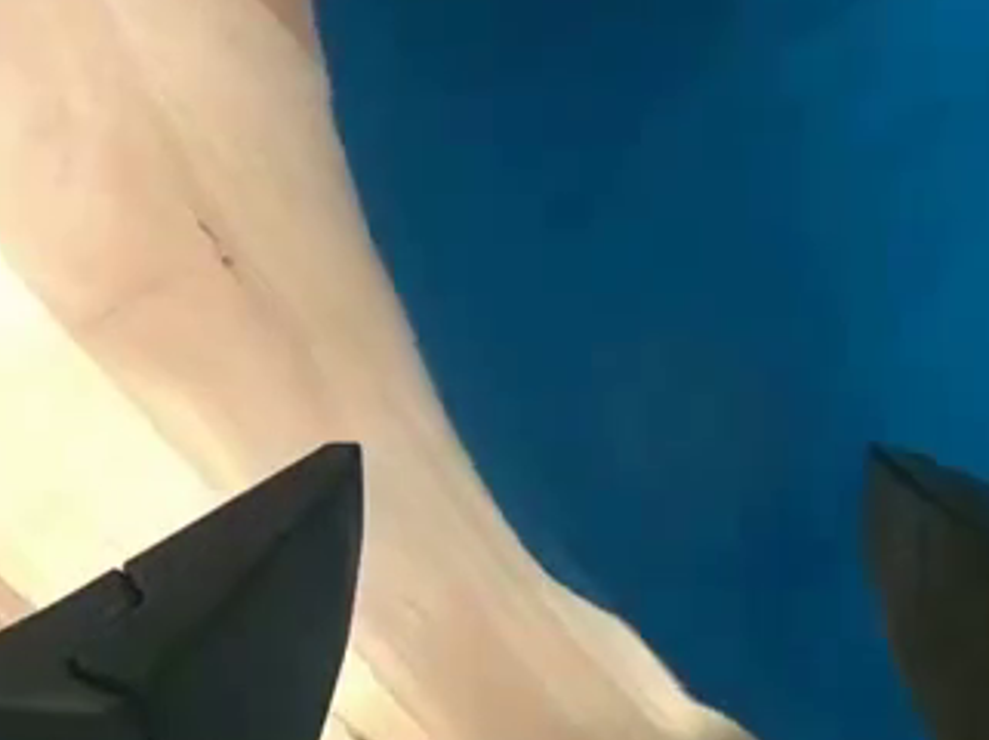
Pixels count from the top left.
In the pointing direction, the distance still to close between the jaws and the cloth near <771, 90> is 9 centimetres.
To face the cloth near <771, 90> head-on, the hand should translate 3 centimetres right and 3 centimetres up.
